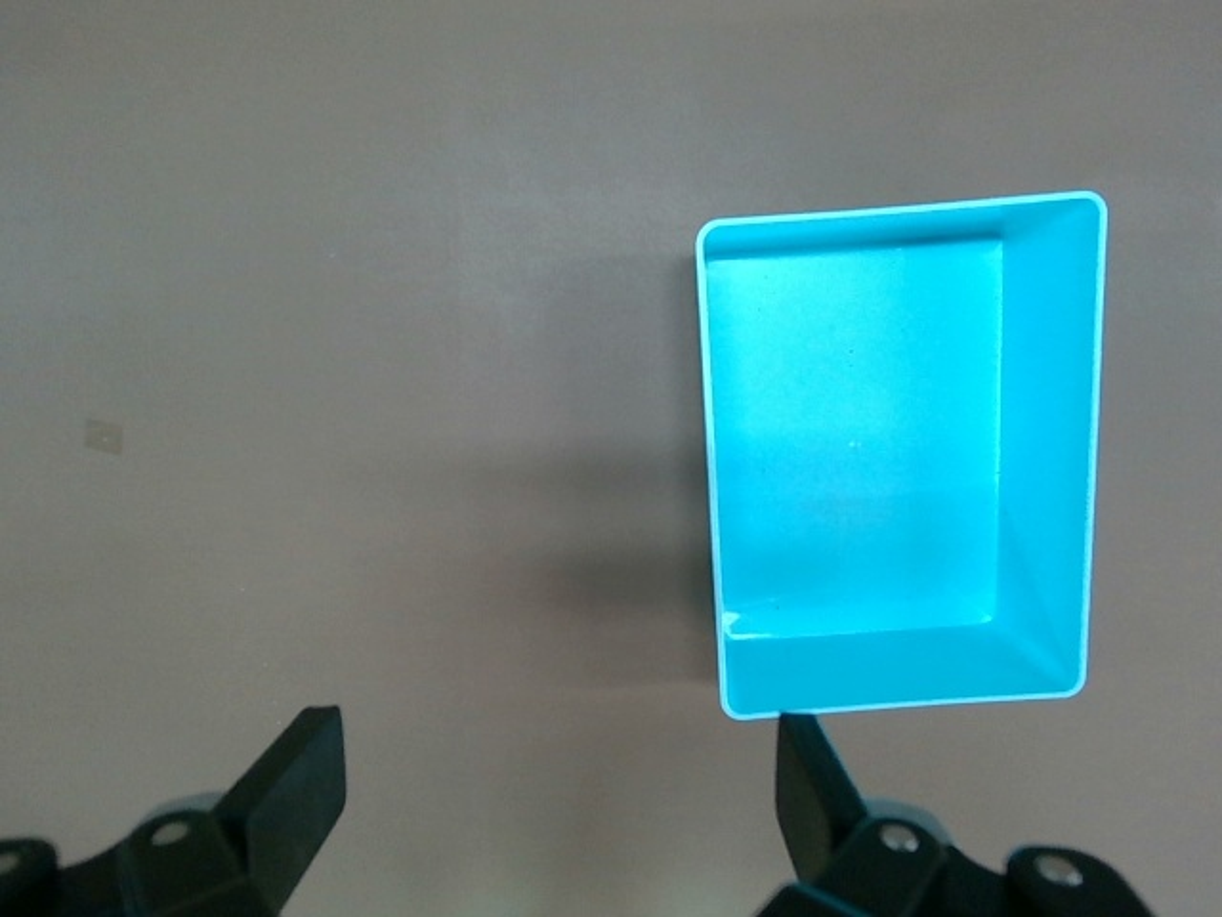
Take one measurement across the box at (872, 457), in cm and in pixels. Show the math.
Physical size ≈ 25.2 cm
Edge pixels: (709, 467), (1096, 445)
Size in the image = √((1096 − 709)² + (467 − 445)²) = 388 px
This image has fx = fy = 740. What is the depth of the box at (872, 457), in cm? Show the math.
Distance = focal length × physical size / size in the image = 740 × 25.2 / 388 = 48.1 cm
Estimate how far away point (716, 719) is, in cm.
59.5
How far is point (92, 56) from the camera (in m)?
0.510
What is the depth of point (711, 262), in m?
0.532
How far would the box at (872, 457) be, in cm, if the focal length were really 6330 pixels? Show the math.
Distance = focal length × physical size / size in the image = 6330 × 25.2 / 388 = 411.1 cm
